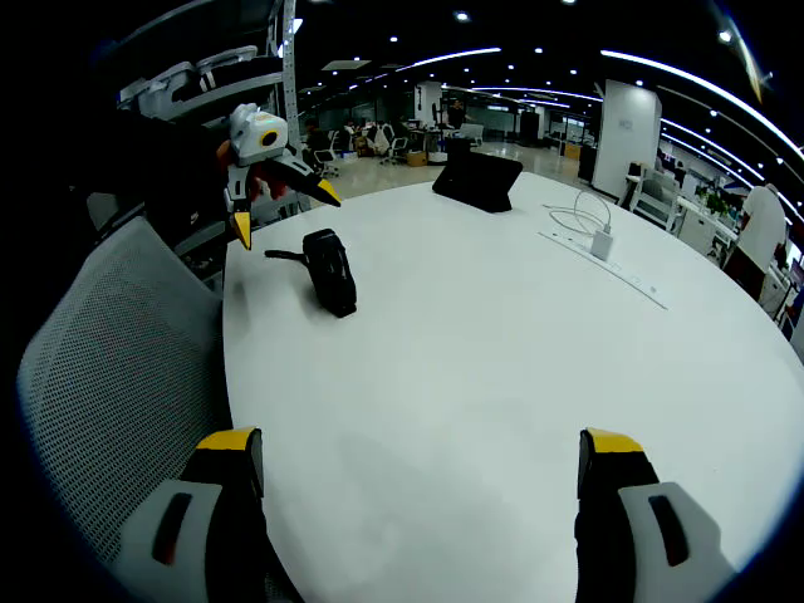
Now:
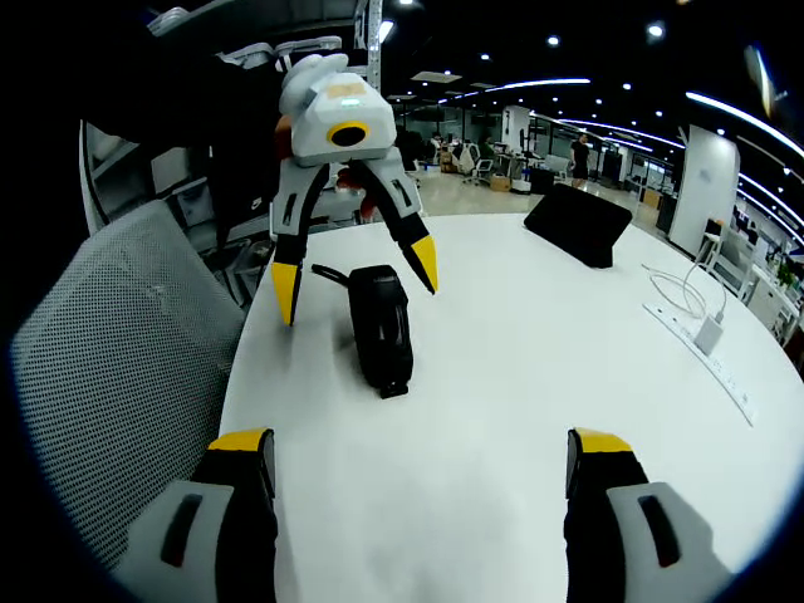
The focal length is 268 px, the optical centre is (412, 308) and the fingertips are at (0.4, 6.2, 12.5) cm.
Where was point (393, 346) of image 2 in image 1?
[341, 277]
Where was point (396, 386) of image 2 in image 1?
[347, 308]
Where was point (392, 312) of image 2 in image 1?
[336, 254]
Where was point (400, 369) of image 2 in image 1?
[348, 294]
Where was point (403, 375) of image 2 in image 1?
[350, 298]
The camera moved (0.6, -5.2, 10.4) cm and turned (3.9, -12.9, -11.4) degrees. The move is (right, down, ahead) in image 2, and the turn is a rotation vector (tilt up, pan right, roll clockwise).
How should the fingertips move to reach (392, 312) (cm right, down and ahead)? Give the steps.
Same point in image 1: (336, 254)
Lens distortion: too large to triangulate
Estimated depth ≈ 19.5 cm
Right of the camera = (x - centre x) × depth / focal length = (392 - 412) × 19.5 / 268 = -1.5 cm
Down from the camera = (y - centre y) × depth / focal length = (312 - 308) × 19.5 / 268 = 0.3 cm
From the fingertips = (right, down, depth) - fingertips = (-1.5, 0.3, 19.5) - (0.4, 6.2, 12.5) = (-1.9, -5.9, 7.0) cm
Is that point where the fingertips would close? no
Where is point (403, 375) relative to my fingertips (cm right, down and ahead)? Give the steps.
Same point in image 1: (350, 298)
Lens distortion: small
Without the rotation = (350, 298) rotated by (-3.9, 12.9, 11.4) degrees = (412, 310)
Shift in y = 310 - 375 = -65 px
Pixels from centre = 310 - 308 = 2 px
Depth = (focal length × move down - pixels from centre × move ahead) / shift = (268 × (-5.2) - 2 × 10.4) / (-65) = (-1393.6 - 20.8) / (-65) = -1414.4 / (-65) = 21.8 cm
Right of the camera = (x - centre x) × depth / focal length = (403 - 412) × 21.8 / 268 = -0.7 cm
Down from the camera = (y - centre y) × depth / focal length = (375 - 308) × 21.8 / 268 = 5.5 cm
From the fingertips = (right, down, depth) - fingertips = (-0.7, 5.5, 21.8) - (0.4, 6.2, 12.5) = (-1.1, -0.7, 9.3) cm
Is that point where the fingertips would close? no
